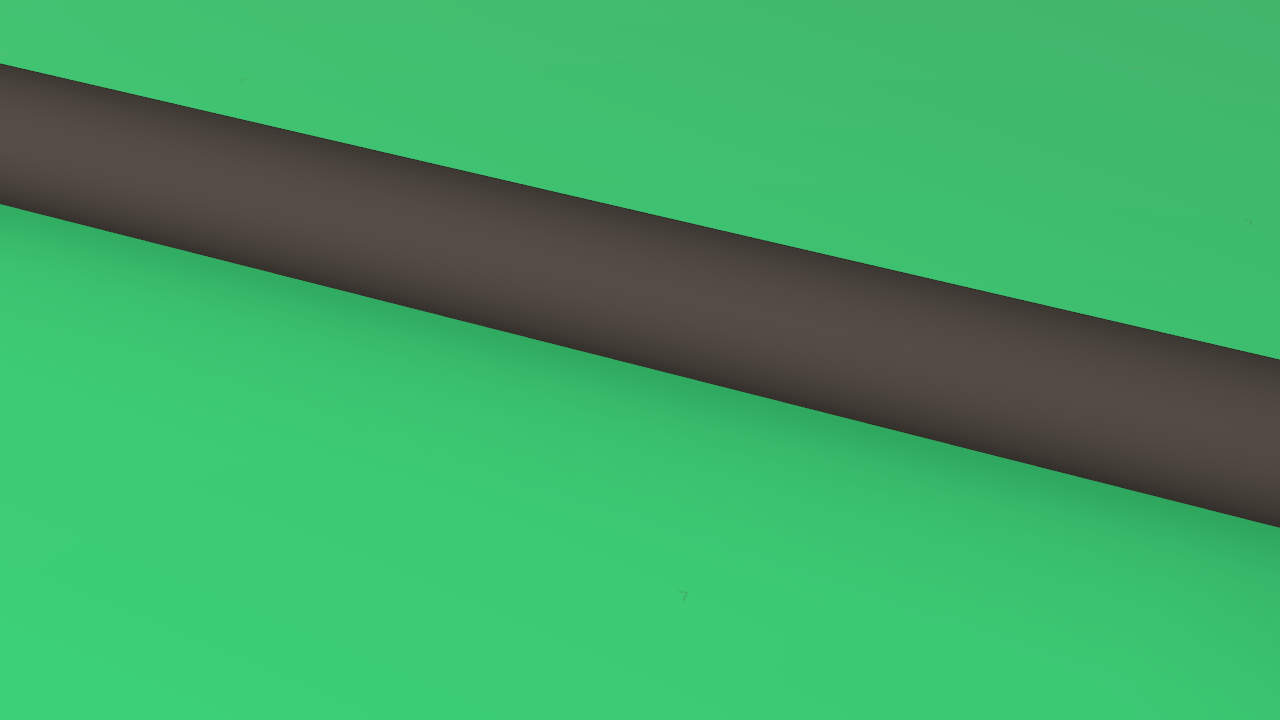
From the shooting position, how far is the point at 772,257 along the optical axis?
387 mm

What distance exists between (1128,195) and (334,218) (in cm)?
16.0

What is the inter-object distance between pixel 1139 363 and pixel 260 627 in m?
0.136

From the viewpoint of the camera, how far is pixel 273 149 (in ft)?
1.358

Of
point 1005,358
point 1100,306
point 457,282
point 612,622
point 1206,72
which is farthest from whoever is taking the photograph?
point 1206,72

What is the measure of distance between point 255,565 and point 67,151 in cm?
10.6

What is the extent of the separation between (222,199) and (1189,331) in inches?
6.64

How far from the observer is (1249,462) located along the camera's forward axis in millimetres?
359

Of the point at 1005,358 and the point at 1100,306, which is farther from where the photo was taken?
the point at 1100,306

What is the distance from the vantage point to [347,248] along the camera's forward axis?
40.7cm

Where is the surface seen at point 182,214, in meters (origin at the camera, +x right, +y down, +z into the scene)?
(-0.078, -0.025, 0.417)

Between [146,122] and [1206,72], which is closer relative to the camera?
[146,122]

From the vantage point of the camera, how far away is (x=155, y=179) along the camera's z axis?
417mm

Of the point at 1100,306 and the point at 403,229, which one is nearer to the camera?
the point at 403,229

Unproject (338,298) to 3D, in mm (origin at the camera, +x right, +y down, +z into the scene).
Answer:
(-52, -11, 421)

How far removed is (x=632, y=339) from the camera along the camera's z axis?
39.3 cm

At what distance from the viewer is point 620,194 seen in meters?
0.462

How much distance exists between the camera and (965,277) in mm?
440

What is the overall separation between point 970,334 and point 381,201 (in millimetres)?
101

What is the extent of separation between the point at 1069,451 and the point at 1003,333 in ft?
0.067

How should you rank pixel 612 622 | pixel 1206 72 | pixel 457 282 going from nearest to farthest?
pixel 612 622 < pixel 457 282 < pixel 1206 72

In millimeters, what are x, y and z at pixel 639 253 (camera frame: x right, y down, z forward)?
(0, -17, 391)

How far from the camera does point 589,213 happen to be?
39.8 centimetres
